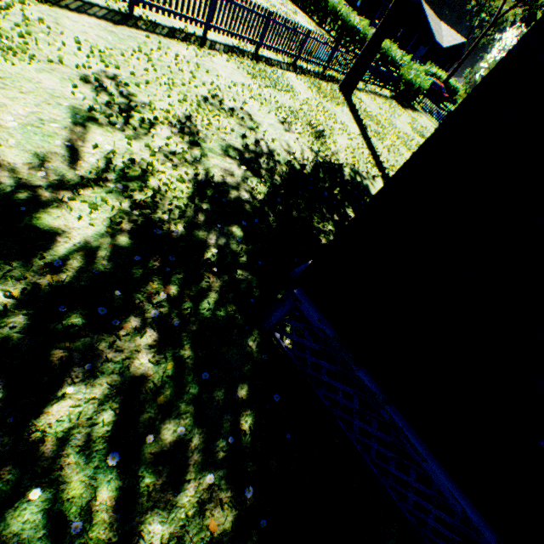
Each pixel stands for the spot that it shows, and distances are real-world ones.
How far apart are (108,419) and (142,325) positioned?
3.09 feet

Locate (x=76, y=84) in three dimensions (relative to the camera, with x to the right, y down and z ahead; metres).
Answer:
(-3.46, -3.31, 4.80)

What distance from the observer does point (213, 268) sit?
397 centimetres

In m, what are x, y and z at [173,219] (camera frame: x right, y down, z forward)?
(-1.50, -0.80, 4.15)

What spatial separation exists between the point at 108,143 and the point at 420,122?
72.7 feet

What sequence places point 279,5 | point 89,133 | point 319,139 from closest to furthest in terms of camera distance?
point 89,133, point 319,139, point 279,5

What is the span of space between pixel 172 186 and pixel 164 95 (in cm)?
301

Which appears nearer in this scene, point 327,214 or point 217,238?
point 217,238

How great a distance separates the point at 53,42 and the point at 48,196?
161 inches

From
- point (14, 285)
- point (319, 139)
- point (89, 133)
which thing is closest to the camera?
point (14, 285)

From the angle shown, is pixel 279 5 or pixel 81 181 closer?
pixel 81 181

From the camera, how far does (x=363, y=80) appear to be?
17172mm

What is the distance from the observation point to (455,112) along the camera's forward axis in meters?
1.66

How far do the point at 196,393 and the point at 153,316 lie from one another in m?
1.00

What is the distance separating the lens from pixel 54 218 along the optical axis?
3318 millimetres

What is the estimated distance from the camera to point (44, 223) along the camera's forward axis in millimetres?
3227

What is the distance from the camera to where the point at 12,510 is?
6.40ft

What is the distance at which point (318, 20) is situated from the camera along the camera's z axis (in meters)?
25.0

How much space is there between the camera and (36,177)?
352 centimetres

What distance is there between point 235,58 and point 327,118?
3888 mm

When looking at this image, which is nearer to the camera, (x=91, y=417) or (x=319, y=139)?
(x=91, y=417)

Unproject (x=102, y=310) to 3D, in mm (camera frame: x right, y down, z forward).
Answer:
(-1806, 412, 2896)

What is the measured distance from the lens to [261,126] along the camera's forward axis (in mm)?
7406
